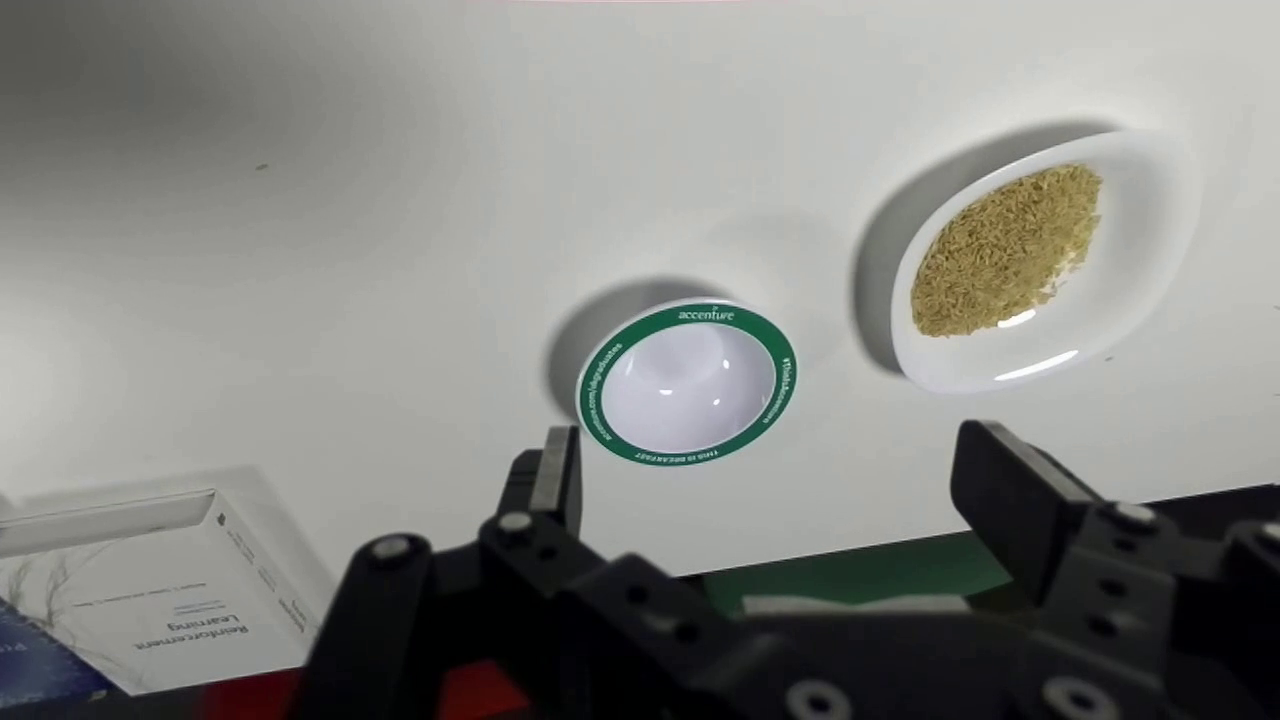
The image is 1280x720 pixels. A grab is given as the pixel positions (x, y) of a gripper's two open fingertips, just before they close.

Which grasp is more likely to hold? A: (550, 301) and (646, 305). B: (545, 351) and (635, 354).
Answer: B

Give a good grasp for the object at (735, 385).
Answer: [[725, 351], [797, 331]]

